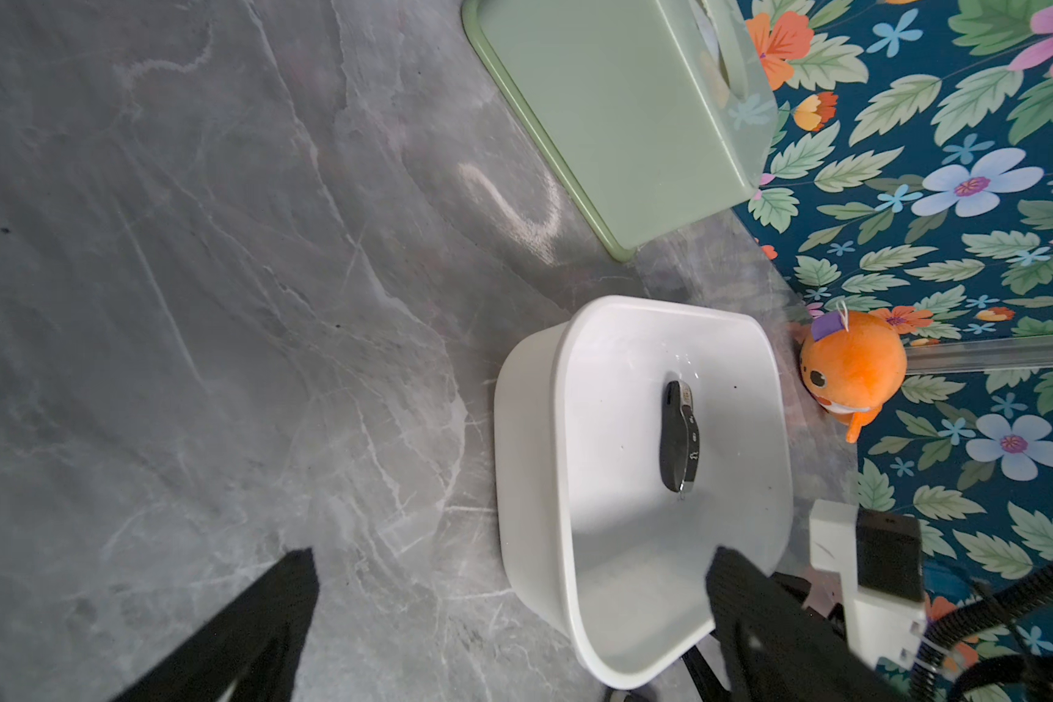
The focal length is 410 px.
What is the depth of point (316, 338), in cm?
17.3
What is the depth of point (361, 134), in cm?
19.7
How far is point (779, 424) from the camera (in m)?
0.317
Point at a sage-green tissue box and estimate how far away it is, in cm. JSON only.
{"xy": [619, 56], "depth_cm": 21.9}
